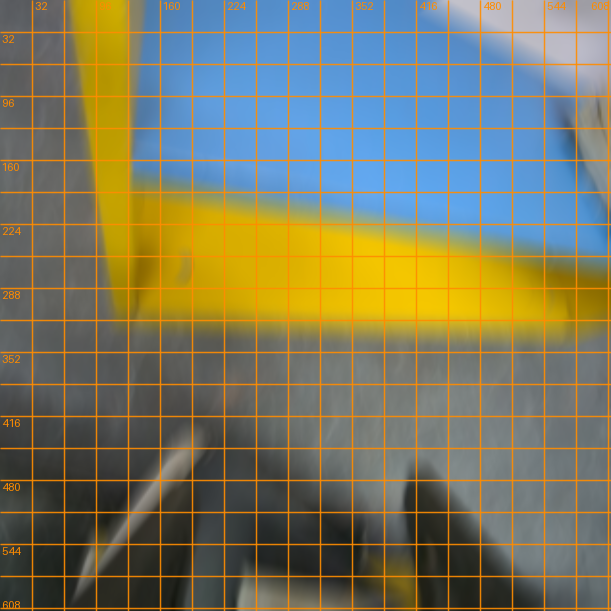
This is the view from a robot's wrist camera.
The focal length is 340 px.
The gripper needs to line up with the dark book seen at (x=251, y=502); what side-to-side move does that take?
Left 1.8 cm.
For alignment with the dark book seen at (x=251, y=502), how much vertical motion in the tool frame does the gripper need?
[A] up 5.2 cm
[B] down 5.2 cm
B
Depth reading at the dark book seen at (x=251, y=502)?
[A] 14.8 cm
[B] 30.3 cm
A
